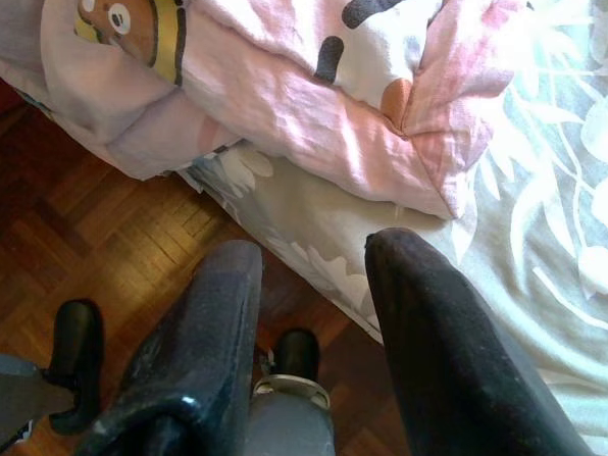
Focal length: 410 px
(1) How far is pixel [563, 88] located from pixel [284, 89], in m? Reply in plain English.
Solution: Measured in 3D, the distance from pixel [563, 88] to pixel [284, 89] is 0.176 meters.
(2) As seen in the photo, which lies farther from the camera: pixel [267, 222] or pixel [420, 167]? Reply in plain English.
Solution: Of pixel [267, 222] and pixel [420, 167], the one farther from the camera is pixel [267, 222].
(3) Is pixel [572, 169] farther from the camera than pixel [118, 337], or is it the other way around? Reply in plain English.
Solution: Of pixel [572, 169] and pixel [118, 337], the one farther from the camera is pixel [118, 337].
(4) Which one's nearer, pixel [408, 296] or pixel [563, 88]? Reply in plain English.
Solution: Of pixel [408, 296] and pixel [563, 88], the lower depth value goes to pixel [408, 296].
